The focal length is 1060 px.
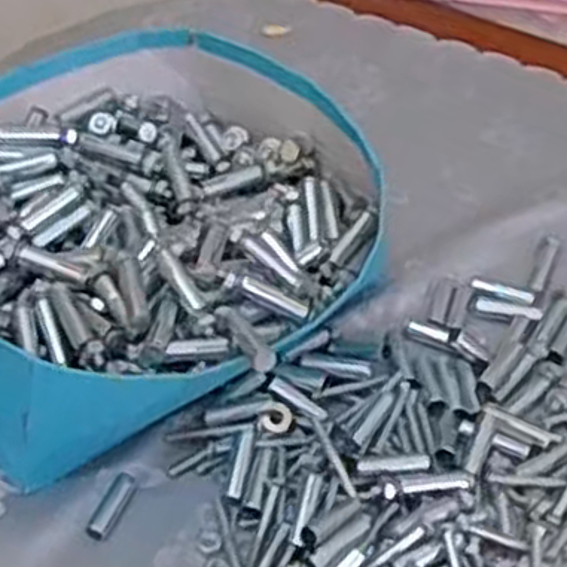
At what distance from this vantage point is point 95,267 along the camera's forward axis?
570 mm

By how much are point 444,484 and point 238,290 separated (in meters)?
0.150

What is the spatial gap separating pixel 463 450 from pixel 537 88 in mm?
382

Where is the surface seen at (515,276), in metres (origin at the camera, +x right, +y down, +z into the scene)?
(0.147, -0.003, 0.701)

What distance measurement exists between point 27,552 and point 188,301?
6.15 inches

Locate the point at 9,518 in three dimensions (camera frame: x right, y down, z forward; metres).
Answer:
(-0.147, 0.126, 0.547)

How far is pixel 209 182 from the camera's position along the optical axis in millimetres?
657

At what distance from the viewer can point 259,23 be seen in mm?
904

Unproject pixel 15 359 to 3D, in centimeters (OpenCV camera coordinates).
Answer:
(-13.4, 3.8, 52.0)

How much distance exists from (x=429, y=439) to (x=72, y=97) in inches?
13.06

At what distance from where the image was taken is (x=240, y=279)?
0.564 meters

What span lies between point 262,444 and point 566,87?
434 millimetres

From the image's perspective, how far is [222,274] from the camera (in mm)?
562

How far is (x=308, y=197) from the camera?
0.653 meters

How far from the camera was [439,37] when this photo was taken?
93.0 centimetres

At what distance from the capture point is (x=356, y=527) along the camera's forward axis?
1.755 feet

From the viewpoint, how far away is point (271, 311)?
0.572m
